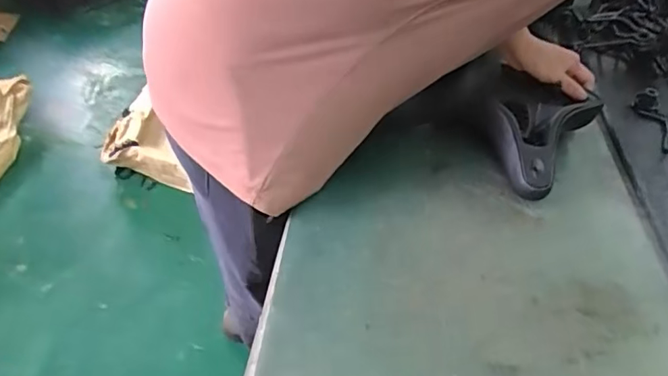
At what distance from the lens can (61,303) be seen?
1341mm

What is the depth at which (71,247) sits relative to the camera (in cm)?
145.1

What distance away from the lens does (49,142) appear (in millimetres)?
1628

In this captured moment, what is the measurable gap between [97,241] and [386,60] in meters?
1.185

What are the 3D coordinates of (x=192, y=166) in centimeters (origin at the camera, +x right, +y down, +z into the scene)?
(-17.4, -2.7, 64.6)

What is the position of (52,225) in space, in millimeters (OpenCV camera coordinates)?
(-781, 104, 1481)

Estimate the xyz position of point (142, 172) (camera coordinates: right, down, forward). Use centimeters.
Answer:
(-54.8, -4.6, 151.8)

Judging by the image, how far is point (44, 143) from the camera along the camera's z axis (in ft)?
5.357

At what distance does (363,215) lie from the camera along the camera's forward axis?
0.640 metres

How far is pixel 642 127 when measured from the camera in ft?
2.572

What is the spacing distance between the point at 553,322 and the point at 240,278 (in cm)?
40.6

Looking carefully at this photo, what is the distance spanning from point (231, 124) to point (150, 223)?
1026mm

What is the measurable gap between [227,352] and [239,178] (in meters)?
0.793

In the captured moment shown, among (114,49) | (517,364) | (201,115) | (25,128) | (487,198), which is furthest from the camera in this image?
(114,49)

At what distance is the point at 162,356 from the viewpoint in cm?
127.5

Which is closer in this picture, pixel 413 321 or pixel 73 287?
pixel 413 321

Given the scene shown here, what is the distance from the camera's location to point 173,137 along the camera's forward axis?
632 mm

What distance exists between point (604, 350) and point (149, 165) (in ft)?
4.205

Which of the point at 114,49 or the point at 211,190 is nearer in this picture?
the point at 211,190

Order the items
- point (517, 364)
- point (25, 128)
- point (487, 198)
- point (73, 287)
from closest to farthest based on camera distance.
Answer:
point (517, 364), point (487, 198), point (73, 287), point (25, 128)

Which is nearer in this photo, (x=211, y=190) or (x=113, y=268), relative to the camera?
(x=211, y=190)

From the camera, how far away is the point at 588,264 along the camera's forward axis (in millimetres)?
615

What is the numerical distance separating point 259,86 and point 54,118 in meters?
1.530
